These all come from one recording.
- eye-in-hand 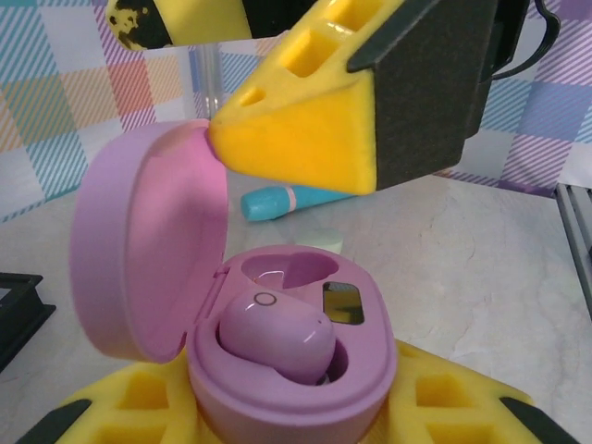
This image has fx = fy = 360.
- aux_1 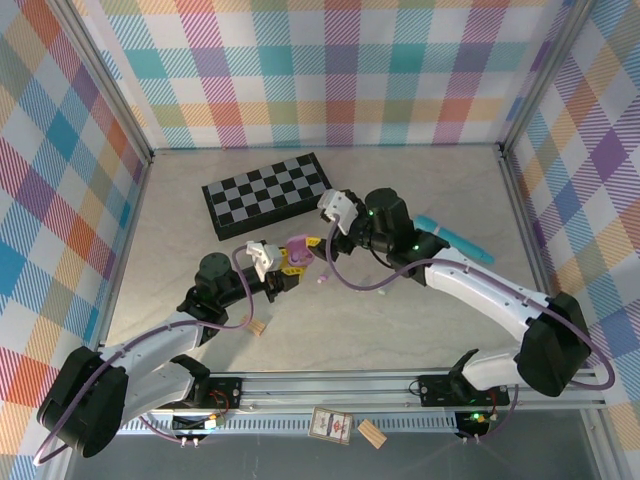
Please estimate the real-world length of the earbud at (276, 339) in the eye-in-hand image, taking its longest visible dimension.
2.0 centimeters.
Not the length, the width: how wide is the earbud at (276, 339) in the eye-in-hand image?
1.2 centimeters.
